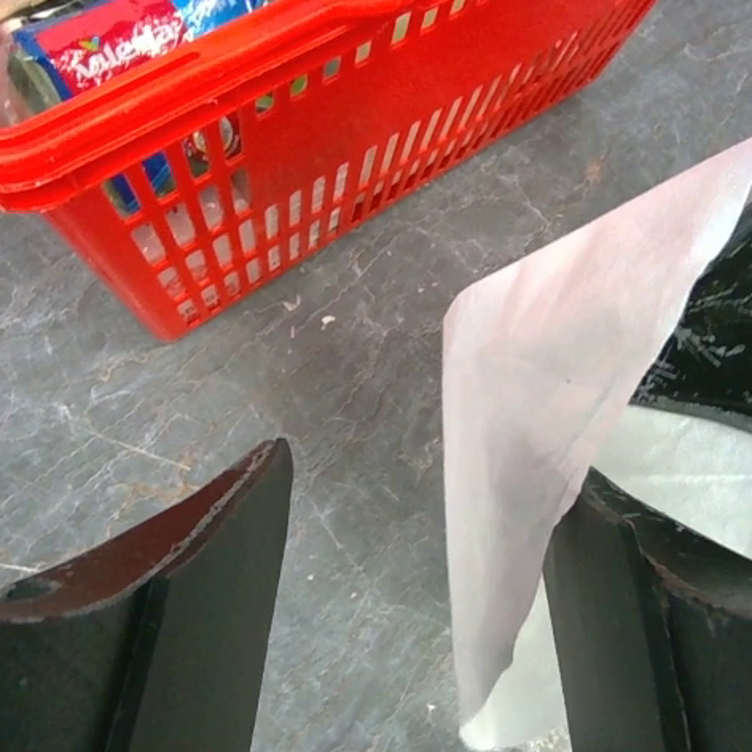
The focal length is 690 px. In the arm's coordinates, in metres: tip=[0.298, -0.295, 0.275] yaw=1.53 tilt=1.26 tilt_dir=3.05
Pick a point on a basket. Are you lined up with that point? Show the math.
Basket: at (365, 82)
Going straight down, the gripper lands at: (345, 572)
Gap right in the picture ≈ -0.008 m (measured parallel to the ground, though from here the point appears right of the landing spot)
Gap up in the picture ≈ 0.179 m
Picture right, in the arm's axes = (cos(yaw), sin(yaw)) = (cos(1.53), sin(1.53)) = (0.041, 0.999)
Picture up, in the arm's axes = (-sin(yaw), cos(yaw)) = (-0.999, 0.041)
Move = gap right × picture right + gap up × picture up = -0.008 × (0.041, 0.999) + 0.179 × (-0.999, 0.041) = (-0.179, -0.001) m
New position = tip + move = (0.298, -0.295) + (-0.179, -0.001) = (0.119, -0.296) m
Length of the move = √((-0.179)² + (-0.001)²) = 0.179 m
Lined up (within 0.02 m)? 0.179 ≥ 0.02, so no
